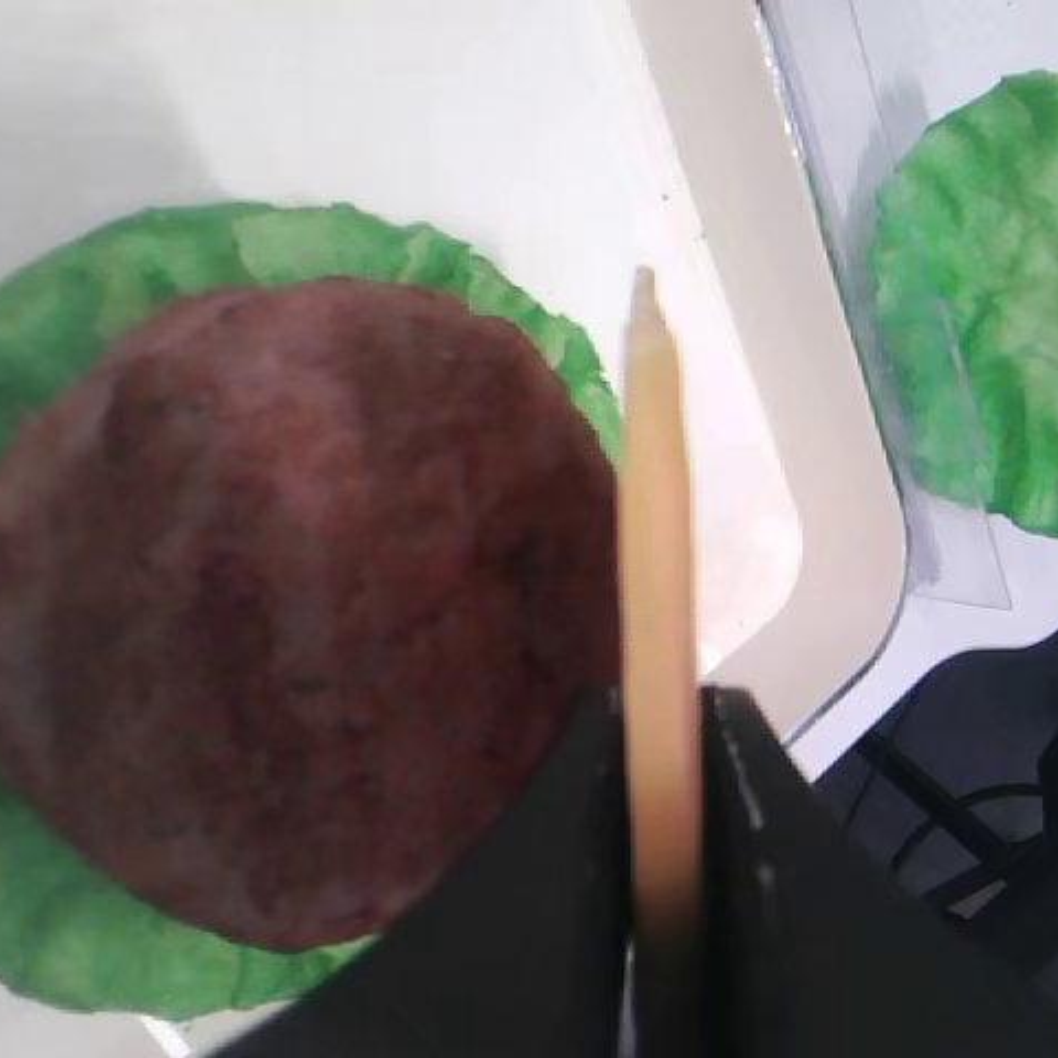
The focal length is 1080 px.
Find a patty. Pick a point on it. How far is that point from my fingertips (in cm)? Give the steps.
Where the fingertips would meet: at (666, 730), depth ≈ 12.1 cm
Patty: at (285, 616), depth ≈ 13.7 cm
Forward = object depth − fingertip depth = 13.7 − 12.1 = 1.6 cm
Right of the fingertips ≈ -4.8 cm
Down from the fingertips ≈ -1.1 cm
Total distance = √(forward² + right² + down²) = √(1.6² + (-4.8)² + (-1.1)²) = 5.2 cm
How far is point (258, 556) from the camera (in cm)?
13.3
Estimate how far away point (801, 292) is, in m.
0.22
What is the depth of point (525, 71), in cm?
19.8
